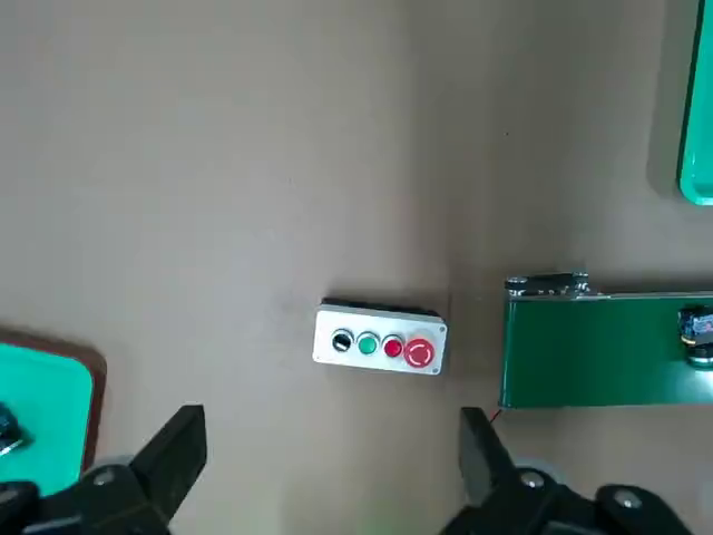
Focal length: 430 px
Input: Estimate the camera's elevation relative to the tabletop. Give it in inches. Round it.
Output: 24 inches
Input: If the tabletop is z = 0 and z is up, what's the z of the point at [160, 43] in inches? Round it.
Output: 0 inches
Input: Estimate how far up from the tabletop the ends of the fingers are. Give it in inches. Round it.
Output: 18 inches
